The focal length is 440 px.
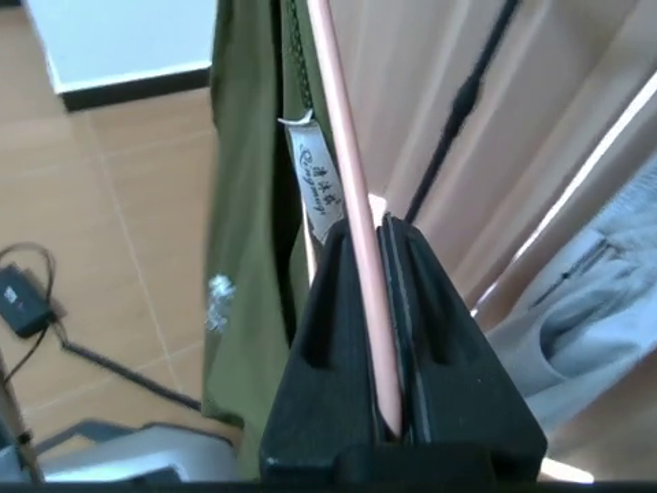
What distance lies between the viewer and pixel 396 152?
1.27 m

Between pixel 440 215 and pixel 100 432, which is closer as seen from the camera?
pixel 100 432

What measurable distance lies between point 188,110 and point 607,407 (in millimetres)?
1578

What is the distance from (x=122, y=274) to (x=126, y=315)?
13.4cm

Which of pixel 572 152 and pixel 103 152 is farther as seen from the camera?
pixel 103 152

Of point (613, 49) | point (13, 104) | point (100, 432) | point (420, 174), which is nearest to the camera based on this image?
point (613, 49)

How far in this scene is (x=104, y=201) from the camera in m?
1.43

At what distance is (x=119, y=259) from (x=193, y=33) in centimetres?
97.5

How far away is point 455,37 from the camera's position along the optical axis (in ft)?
2.99

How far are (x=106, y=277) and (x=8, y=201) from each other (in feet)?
1.46

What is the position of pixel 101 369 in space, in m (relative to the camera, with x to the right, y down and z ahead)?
(-0.574, 0.312, 1.138)

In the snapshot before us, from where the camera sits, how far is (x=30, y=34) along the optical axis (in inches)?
72.87

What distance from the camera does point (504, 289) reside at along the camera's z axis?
1.10 metres

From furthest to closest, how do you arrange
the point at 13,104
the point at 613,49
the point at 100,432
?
the point at 13,104
the point at 100,432
the point at 613,49

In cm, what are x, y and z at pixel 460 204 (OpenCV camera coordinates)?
(33.4, -10.4, 111.1)

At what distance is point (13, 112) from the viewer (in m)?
1.61

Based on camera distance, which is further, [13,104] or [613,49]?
[13,104]

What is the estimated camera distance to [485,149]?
970 millimetres

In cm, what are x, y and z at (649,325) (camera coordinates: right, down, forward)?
(23.5, 5.8, 31.6)

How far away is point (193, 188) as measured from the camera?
1.47 meters

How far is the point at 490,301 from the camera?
3.847 feet

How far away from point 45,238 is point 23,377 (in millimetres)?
421

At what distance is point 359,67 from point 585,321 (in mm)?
1047
